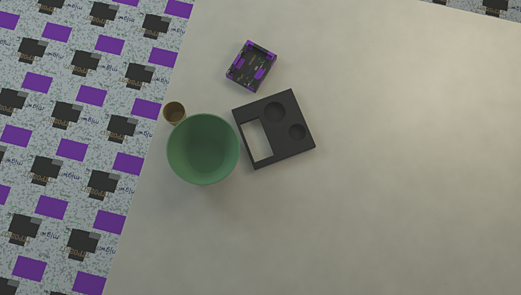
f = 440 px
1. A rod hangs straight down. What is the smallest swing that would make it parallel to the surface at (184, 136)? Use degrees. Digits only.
34
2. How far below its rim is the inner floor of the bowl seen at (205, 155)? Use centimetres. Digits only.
6
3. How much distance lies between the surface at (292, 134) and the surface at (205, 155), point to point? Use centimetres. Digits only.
21
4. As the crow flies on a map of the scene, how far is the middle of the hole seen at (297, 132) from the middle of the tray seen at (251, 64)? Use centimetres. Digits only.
20
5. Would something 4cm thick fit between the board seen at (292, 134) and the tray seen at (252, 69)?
No.
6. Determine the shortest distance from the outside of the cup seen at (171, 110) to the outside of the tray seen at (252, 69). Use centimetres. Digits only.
13
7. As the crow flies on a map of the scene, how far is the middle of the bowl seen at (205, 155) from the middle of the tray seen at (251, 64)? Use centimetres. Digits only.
24
